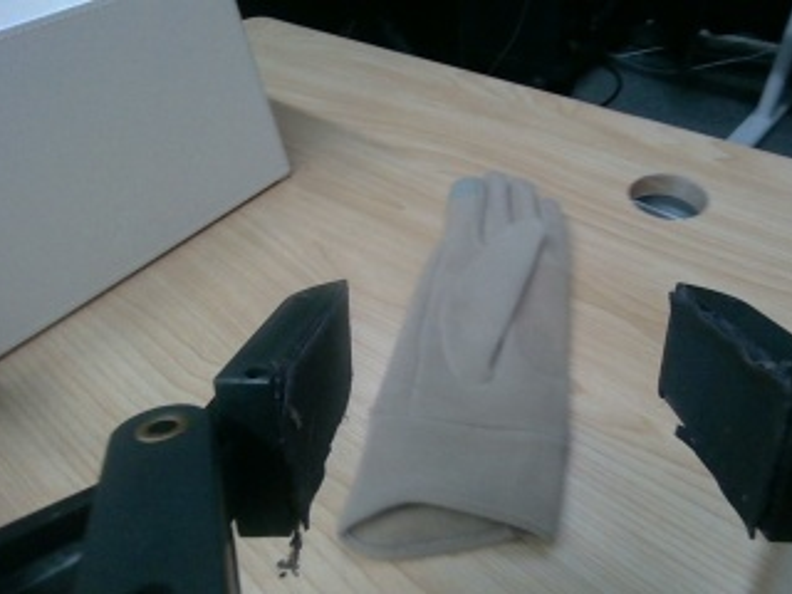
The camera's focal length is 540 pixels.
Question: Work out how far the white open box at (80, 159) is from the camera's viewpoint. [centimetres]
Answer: 28.3 centimetres.

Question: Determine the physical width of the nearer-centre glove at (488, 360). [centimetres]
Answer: About 9.3 centimetres.

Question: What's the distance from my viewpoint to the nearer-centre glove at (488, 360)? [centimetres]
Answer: It's about 27.0 centimetres away.

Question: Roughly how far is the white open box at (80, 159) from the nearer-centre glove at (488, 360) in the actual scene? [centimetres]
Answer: ~23.9 centimetres

